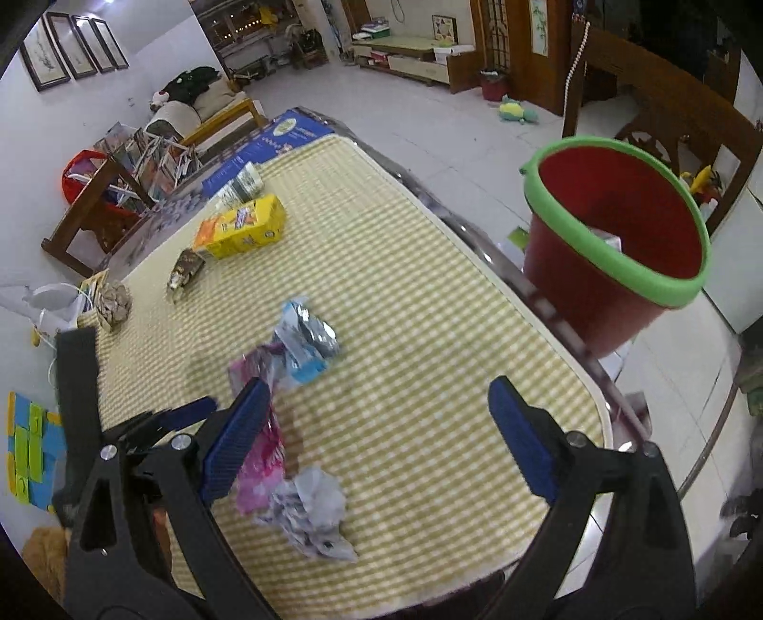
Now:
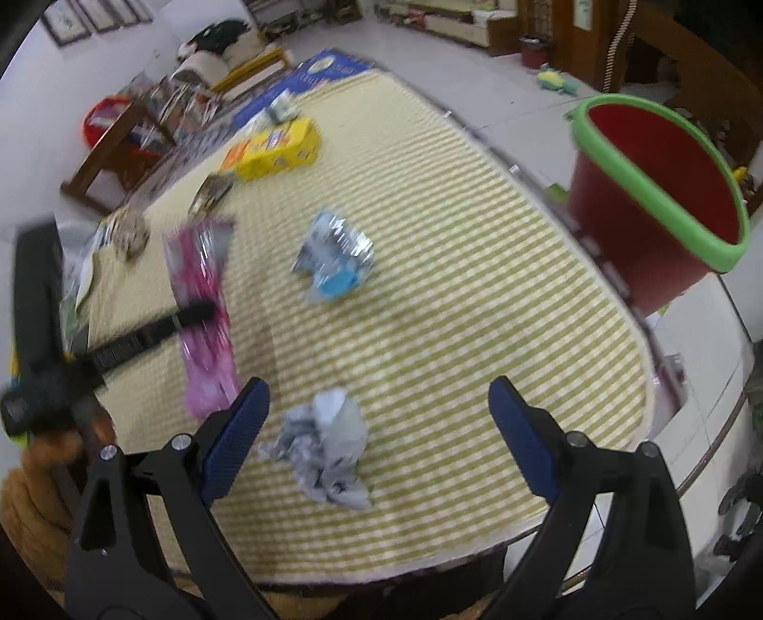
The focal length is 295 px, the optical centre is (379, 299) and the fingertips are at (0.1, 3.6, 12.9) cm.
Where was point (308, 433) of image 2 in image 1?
[294, 505]
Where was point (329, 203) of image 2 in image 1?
[297, 284]
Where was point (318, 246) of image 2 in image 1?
[288, 335]
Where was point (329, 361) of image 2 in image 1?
[307, 437]
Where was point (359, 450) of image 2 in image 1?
[339, 514]
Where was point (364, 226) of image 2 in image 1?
[329, 308]
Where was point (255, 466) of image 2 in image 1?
[252, 528]
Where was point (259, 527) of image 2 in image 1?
[260, 579]
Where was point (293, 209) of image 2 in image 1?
[264, 291]
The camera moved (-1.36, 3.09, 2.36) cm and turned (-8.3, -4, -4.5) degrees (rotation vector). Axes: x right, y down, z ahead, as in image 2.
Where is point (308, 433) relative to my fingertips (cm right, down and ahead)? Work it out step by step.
Same point in image 1: (294, 505)
Lens distortion: too large to triangulate
Depth by eye ~ 15.0 cm
Right of the camera ~ -4.0 cm
Down from the camera ~ 7.6 cm
Offset = (right, down, depth) - fingertips = (-4.0, 7.6, 15.0) - (0.1, 3.6, 12.9) = (-4.1, 4.0, 2.1) cm
Between the fingers? no
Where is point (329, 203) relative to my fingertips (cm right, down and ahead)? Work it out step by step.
Same point in image 1: (297, 284)
Lens distortion: too large to triangulate
Depth by eye ~ 28.2 cm
Right of the camera ~ -5.0 cm
Down from the camera ~ -9.6 cm
Offset = (right, down, depth) - fingertips = (-5.0, -9.6, 28.2) - (0.1, 3.6, 12.9) = (-5.1, -13.2, 15.3) cm
Between the fingers? no
